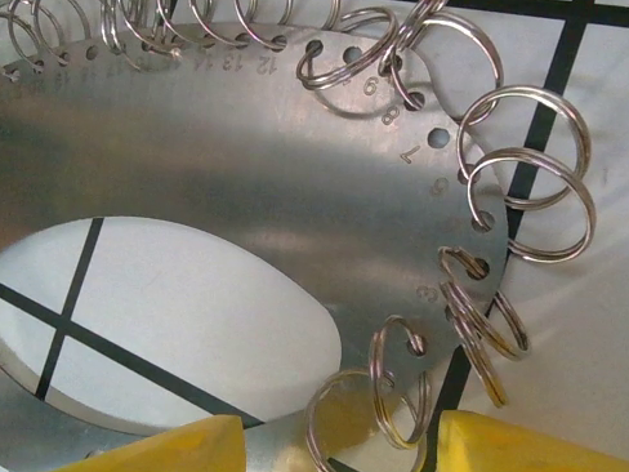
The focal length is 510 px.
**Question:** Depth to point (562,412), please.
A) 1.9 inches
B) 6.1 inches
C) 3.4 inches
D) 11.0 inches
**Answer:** C

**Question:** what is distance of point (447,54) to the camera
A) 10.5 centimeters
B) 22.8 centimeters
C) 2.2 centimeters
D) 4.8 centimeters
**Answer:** A

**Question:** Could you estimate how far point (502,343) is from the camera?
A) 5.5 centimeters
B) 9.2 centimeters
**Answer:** B

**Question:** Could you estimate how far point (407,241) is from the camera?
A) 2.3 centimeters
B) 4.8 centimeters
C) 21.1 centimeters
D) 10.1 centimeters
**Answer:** D

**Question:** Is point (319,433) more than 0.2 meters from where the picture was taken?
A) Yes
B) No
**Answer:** B

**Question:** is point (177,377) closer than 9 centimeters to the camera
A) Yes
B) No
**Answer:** B

